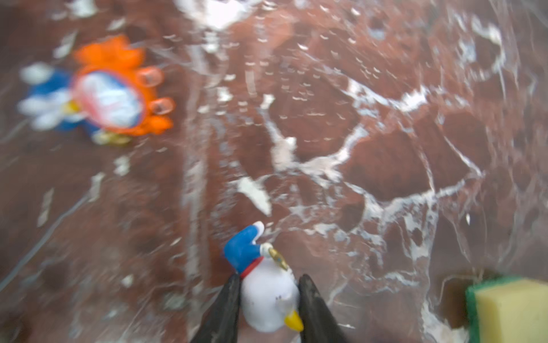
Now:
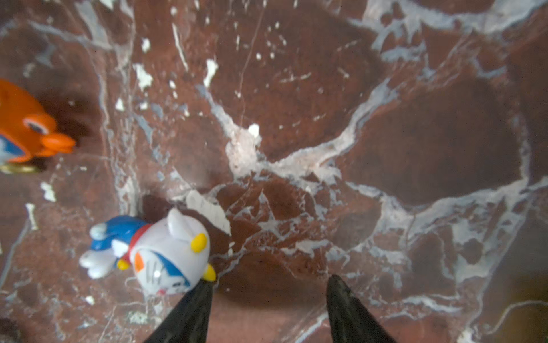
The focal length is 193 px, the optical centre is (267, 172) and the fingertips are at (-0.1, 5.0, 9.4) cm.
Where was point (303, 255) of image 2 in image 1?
[319, 236]
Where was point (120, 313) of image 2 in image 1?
[156, 297]
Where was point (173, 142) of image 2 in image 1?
[237, 140]
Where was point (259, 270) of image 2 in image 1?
[288, 248]
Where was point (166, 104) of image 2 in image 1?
[236, 114]
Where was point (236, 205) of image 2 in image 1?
[276, 192]
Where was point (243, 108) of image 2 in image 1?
[284, 126]
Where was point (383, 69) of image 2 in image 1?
[359, 118]
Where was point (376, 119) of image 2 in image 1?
[359, 145]
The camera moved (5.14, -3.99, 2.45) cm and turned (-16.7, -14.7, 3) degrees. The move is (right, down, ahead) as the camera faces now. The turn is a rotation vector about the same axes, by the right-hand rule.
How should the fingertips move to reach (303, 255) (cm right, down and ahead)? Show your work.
Match in image 1: (319, 236)
Lens distortion: small
With the camera's turn undone = (319, 236) rotated by (16.7, 14.7, -3) degrees = (375, 177)
Disparity in y = 177 − 255 = -78 px
Pixels from centre = 177 − 172 = 5 px
Depth = (focal length × move down − pixels from centre × move ahead) / disparity = (193 × (-3.99) − 5 × 2.45) / (-78) = (-770.07 − 12.25) / (-78) = -782.32 / (-78) = 10.0 cm
Right of the camera ≈ 1.9 cm
Down from the camera ≈ 4.0 cm
From the fingertips = (right, down, depth) − fingertips = (1.9, 4.0, 10.0) − (-0.1, 5.0, 9.4) = (2.0, -1.0, 0.6) cm
Between the fingers? maybe
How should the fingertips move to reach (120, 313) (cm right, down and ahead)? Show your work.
Match in image 1: (156, 297)
Lens distortion: small
With the camera's turn undone = (156, 297) rotated by (16.7, 14.7, -3) degrees = (228, 224)
Disparity in x = 228 − 120 = 108 px
Pixels from centre = 228 − 267 = -39 px
Depth = (focal length × move right − pixels from centre × move ahead) / disparity = (193 × 5.14 − (-39) × 2.45) / 108 = (992.02 − (-95.55)) / 108 = 1087.57 / 108 = 10.1 cm
Right of the camera ≈ -7.7 cm
Down from the camera ≈ 6.9 cm
From the fingertips = (right, down, depth) − fingertips = (-7.7, 6.9, 10.1) − (-0.1, 5.0, 9.4) = (-7.6, 1.9, 0.7) cm
Between the fingers? no
